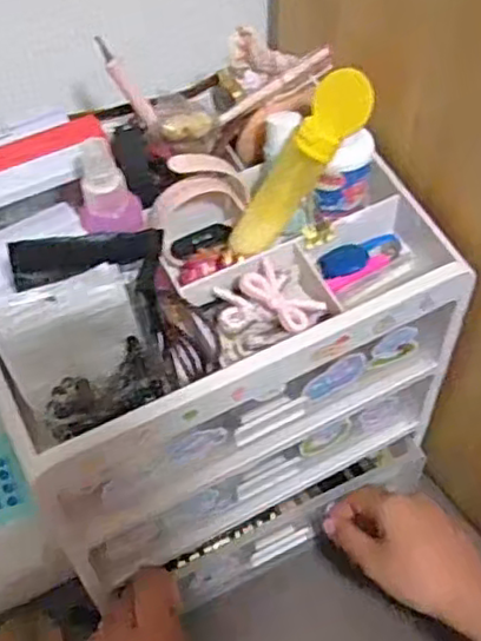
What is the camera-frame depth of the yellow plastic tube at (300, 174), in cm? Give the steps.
Edge pixels: (358, 69), (247, 257)
True size parallel to the image plane ≈ 12.6 cm
Apparent size = √((358 − 247)² + (257 − 69)²) = 218 px
Focal length ≈ 750 px
Depth = focal length × true size ÷ apparent size = 750 × 12.6 ÷ 218 = 43.3 cm
